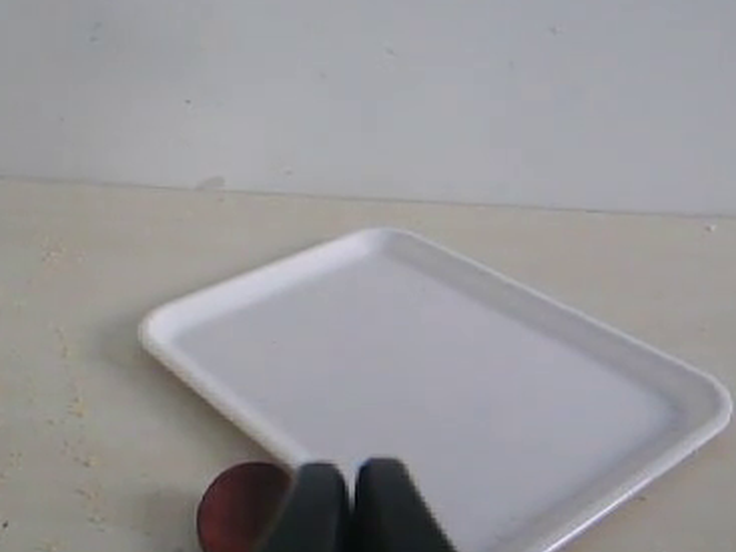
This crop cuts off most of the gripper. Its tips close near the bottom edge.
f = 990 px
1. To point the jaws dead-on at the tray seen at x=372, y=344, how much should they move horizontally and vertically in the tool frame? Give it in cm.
1.3 centimetres to the right / 15.1 centimetres down
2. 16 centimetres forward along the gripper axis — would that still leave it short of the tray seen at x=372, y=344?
Yes
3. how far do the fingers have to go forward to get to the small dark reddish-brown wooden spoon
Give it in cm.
About 23.2 centimetres
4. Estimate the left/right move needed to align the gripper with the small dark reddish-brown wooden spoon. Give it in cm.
4.4 centimetres to the left
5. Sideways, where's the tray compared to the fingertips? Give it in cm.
1.3 centimetres to the right
